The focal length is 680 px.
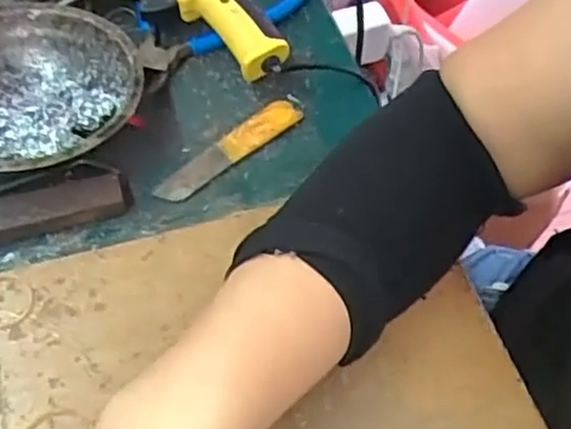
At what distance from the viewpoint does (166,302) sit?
349 millimetres

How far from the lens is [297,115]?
42.1 centimetres

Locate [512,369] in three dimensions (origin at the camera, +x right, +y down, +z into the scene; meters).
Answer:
(0.114, 0.077, 0.345)

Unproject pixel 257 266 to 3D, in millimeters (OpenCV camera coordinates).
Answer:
(-12, 21, 284)

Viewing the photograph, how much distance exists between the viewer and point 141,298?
1.143 feet

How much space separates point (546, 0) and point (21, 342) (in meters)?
0.291

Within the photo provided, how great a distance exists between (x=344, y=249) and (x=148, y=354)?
0.120 m

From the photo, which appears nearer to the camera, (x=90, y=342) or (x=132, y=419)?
(x=132, y=419)

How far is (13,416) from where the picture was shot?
31.5 cm

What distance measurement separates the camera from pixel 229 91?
0.432 metres

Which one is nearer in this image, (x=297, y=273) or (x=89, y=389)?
(x=297, y=273)

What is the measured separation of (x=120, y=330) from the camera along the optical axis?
0.340 metres

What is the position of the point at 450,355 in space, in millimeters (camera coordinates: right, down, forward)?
(84, 71, 348)

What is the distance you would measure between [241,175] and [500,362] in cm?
17.3

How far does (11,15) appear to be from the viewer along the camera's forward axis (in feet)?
1.333

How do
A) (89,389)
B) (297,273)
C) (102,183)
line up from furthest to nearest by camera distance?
(102,183), (89,389), (297,273)

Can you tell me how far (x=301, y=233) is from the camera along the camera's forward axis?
0.926 ft

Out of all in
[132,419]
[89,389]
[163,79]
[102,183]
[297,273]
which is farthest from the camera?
[163,79]

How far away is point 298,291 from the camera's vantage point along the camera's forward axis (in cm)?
27.3

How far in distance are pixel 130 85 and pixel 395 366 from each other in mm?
211

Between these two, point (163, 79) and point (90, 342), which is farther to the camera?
point (163, 79)

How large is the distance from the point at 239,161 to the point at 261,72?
0.063 metres

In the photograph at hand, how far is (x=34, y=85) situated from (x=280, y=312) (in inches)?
9.71
